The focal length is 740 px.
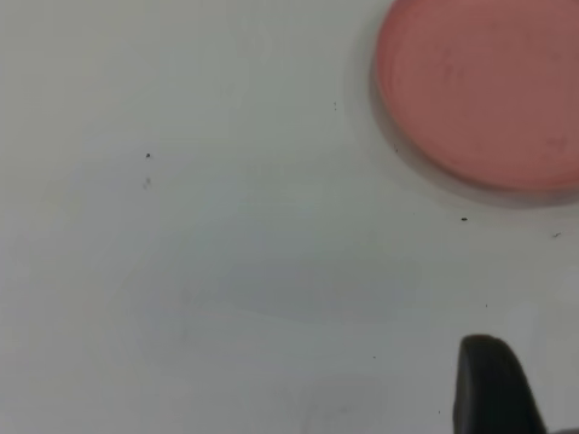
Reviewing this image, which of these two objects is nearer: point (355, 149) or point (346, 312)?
point (346, 312)

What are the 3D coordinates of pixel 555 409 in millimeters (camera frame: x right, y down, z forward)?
(149, 108, 411)

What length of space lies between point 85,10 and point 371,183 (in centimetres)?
25.7

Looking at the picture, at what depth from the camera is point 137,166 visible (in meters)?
0.50

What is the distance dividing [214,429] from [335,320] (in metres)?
0.09

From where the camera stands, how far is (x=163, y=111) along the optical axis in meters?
0.52

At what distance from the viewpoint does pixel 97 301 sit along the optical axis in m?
0.46

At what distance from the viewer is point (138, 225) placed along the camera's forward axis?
481 millimetres

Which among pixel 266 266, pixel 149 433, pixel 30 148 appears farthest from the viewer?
pixel 30 148

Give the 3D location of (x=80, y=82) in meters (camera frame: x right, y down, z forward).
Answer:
(-0.147, -0.095, 0.535)

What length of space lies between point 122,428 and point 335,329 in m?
0.13

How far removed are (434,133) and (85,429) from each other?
0.934 feet

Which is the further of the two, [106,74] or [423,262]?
[106,74]

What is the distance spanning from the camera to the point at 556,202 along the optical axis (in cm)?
46.8

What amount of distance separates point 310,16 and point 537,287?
25.7 cm

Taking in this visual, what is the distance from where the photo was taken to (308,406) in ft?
1.38

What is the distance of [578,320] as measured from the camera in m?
0.43

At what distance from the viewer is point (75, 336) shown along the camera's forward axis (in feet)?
1.48

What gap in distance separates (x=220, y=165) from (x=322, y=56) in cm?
11.3

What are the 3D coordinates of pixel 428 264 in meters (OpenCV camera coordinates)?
(0.086, 0.029, 0.456)

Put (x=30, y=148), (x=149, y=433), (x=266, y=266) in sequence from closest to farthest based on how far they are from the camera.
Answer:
(x=149, y=433)
(x=266, y=266)
(x=30, y=148)

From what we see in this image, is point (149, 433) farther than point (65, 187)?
No

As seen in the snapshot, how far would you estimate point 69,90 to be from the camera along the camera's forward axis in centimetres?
53.2
